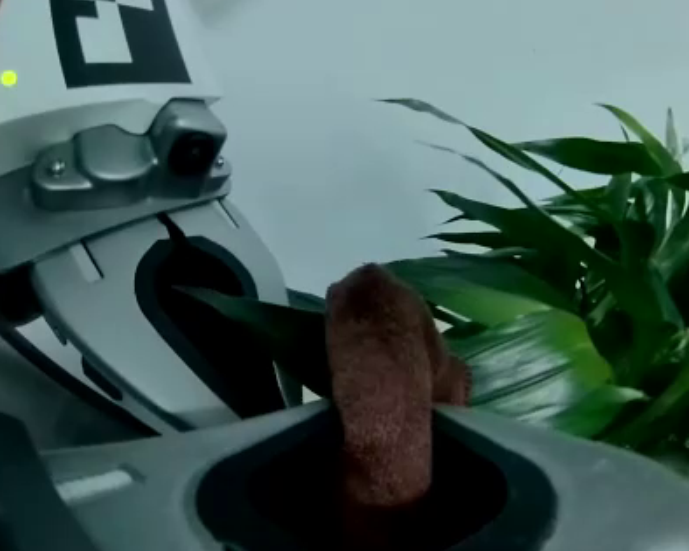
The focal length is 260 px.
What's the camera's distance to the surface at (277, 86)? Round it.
28 centimetres.
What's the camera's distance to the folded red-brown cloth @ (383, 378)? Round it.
8 centimetres.
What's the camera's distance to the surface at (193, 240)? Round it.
10 centimetres.
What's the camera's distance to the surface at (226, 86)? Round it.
28 centimetres.
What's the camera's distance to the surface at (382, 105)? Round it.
29 centimetres.
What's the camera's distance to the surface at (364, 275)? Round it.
10 centimetres.
